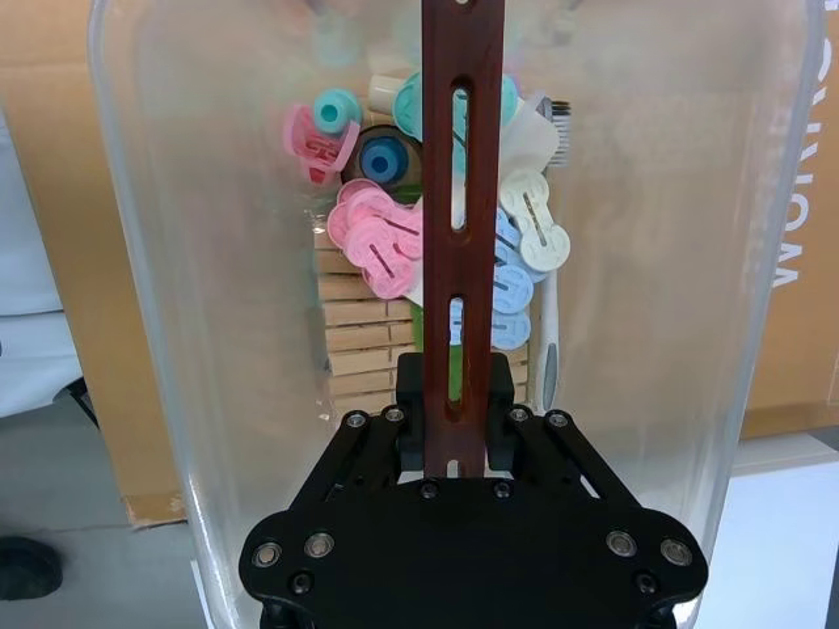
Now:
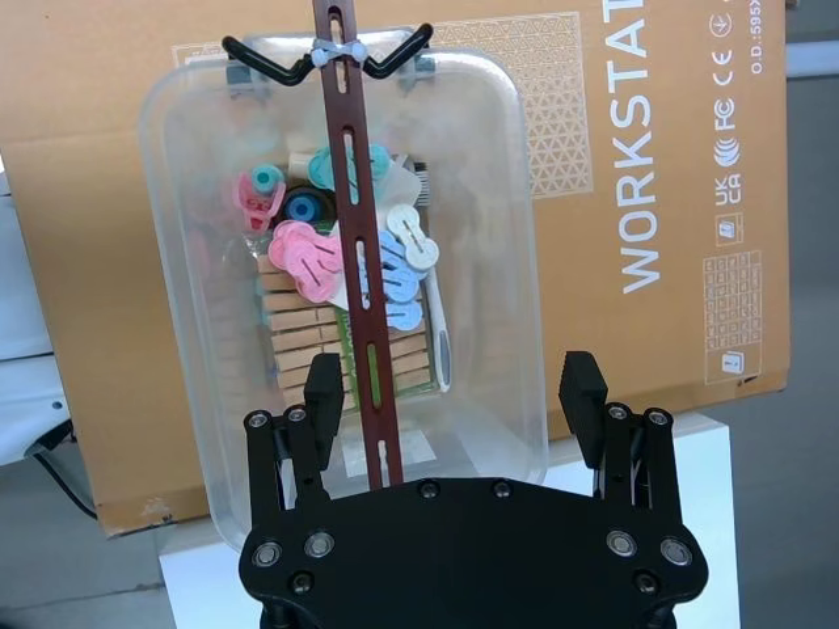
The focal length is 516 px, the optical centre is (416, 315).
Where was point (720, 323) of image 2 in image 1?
out of view
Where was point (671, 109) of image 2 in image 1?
out of view
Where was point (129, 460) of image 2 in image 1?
[156, 452]
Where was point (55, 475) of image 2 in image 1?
[86, 411]
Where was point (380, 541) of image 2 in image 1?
on the gripper
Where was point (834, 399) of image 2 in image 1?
out of view
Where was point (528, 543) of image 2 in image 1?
on the gripper
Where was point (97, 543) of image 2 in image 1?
hidden
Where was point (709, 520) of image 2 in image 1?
[810, 560]
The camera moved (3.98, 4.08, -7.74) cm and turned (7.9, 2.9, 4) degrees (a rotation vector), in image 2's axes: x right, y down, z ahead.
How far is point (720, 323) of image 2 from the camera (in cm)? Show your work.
Match in image 1: out of view, so can't triangulate
Estimated depth ≈ 49.1 cm
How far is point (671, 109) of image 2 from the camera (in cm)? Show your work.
Match in image 1: out of view, so can't triangulate
Estimated depth ≈ 45.0 cm
